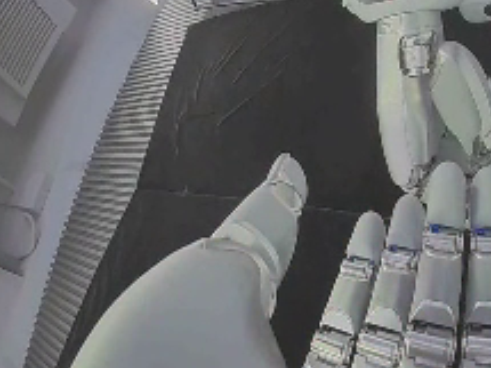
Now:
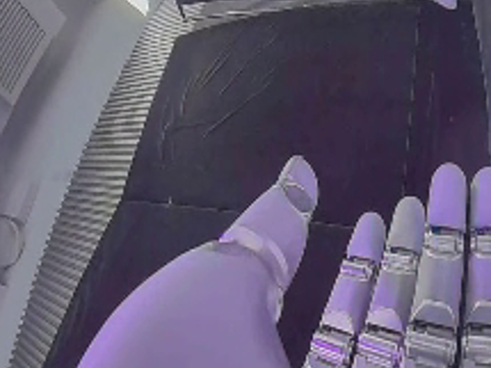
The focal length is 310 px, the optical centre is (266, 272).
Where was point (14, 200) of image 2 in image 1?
[29, 191]
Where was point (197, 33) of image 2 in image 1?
[209, 21]
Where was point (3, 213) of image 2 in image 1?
[18, 205]
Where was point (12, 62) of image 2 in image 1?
[24, 55]
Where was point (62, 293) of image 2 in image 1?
[79, 282]
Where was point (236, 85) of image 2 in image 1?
[250, 73]
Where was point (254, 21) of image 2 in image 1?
[267, 9]
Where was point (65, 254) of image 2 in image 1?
[80, 244]
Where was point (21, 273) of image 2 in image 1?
[37, 263]
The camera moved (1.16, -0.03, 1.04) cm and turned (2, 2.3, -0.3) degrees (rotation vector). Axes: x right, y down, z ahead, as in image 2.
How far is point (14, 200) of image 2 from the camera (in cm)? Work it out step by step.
Same point in image 1: (29, 191)
Lens distortion: too large to triangulate
Depth ≈ 150.7 cm
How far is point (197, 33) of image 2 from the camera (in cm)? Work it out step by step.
Same point in image 1: (209, 21)
Lens distortion: too large to triangulate
Depth ≈ 124.5 cm
